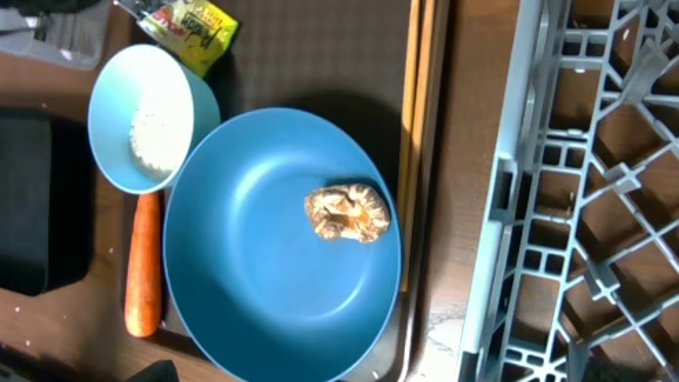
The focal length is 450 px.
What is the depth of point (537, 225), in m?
0.293
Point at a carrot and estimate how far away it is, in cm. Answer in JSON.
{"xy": [145, 255], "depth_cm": 40.4}
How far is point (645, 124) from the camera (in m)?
0.270
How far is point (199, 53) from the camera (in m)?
0.381
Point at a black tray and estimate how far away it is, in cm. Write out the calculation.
Pixel: (19, 157)
Opposite edges: (20, 109), (20, 291)
Size in pixels = 291 − 109 = 182 px
Physical size ≈ 19.5 cm
Depth = focal length × physical size ÷ size in pixels = 450 × 19.5 ÷ 182 = 48.2 cm
